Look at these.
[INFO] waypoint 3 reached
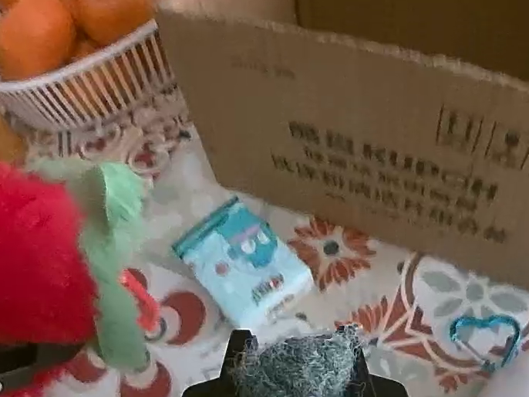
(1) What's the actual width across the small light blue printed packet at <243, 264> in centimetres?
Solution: 5.1 centimetres
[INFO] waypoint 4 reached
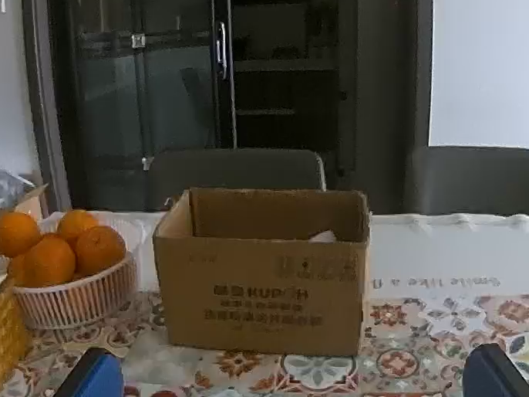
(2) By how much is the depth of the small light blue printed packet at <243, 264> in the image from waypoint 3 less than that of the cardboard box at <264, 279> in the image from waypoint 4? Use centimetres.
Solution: 23.3 centimetres
